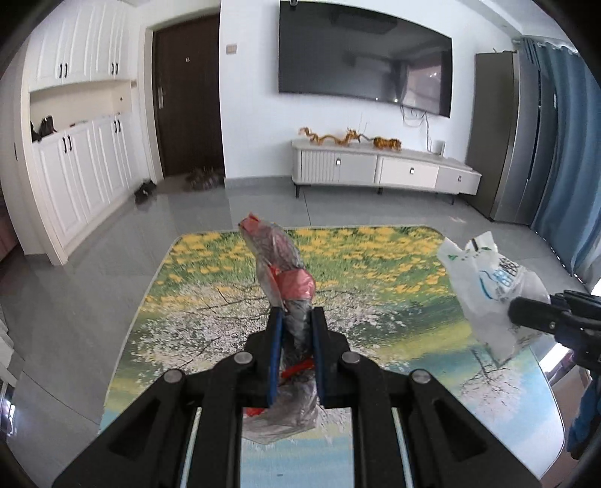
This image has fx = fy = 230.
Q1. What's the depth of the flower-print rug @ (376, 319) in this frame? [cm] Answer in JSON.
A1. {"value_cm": 28.4}

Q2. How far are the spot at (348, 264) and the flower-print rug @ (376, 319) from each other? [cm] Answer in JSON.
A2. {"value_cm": 11.7}

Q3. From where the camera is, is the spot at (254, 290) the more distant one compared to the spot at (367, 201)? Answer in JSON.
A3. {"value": false}

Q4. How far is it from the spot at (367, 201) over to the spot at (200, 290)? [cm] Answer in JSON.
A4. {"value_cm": 165.3}

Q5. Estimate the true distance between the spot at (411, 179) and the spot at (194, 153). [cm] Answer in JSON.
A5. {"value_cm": 225.3}

